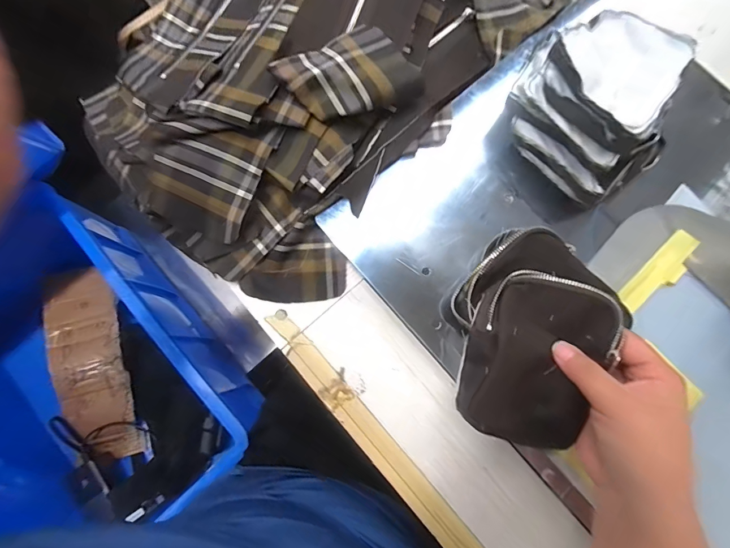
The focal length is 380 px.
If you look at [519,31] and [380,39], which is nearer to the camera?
[380,39]

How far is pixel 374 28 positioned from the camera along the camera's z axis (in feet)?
1.288

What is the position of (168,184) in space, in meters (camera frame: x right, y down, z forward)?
(-0.210, -0.095, 0.409)

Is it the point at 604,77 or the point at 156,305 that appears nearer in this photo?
the point at 604,77

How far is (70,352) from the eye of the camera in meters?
0.679

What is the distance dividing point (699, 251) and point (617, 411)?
23.9 centimetres

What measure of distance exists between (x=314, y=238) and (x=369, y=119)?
0.139 meters

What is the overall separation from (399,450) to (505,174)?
1.042 feet

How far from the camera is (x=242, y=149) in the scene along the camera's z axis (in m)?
0.374

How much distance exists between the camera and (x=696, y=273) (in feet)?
1.305

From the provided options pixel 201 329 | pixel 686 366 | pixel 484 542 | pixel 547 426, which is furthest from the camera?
pixel 201 329

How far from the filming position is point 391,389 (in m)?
0.395

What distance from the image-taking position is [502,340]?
12.51 inches

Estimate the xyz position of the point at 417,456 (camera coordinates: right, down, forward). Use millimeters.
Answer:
(52, 180, 380)

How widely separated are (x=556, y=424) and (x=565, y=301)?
0.339ft

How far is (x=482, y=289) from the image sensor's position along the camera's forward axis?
341 millimetres

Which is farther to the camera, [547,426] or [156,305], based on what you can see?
[156,305]

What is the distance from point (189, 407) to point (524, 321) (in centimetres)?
59.7

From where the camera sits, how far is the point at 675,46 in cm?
35.9

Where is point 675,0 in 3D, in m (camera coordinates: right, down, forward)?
(0.378, -0.332, 0.466)

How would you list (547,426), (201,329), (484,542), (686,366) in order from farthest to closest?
(201,329), (686,366), (484,542), (547,426)

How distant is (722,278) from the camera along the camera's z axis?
394mm

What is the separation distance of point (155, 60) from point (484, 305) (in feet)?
1.468
